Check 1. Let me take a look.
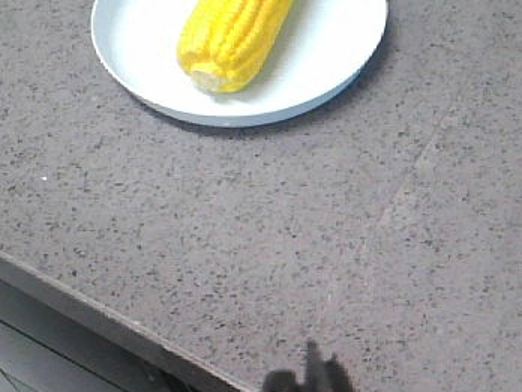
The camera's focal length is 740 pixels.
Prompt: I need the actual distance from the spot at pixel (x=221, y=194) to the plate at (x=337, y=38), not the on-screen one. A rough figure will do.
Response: around 14 cm

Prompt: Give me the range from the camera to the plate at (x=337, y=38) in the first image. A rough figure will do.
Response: around 47 cm

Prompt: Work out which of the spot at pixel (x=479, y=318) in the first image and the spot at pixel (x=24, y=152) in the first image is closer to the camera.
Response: the spot at pixel (x=479, y=318) in the first image

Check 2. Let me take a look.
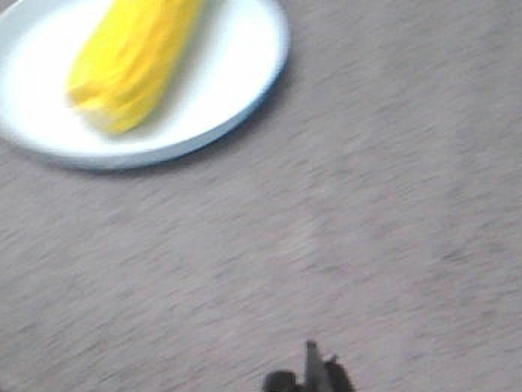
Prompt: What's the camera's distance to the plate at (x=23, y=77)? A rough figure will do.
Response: around 47 cm

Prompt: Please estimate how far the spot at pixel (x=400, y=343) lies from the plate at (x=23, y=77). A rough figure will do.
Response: around 29 cm

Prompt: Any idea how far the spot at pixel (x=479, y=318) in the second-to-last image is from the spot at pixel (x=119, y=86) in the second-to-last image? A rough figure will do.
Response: around 26 cm

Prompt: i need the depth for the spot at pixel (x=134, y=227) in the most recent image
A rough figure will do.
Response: around 39 cm

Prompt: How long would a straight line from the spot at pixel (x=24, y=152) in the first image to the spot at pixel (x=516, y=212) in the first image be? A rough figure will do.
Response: around 28 cm

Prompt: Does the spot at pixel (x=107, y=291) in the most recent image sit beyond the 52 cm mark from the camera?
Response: no

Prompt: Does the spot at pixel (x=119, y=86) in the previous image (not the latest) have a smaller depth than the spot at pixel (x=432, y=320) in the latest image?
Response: no

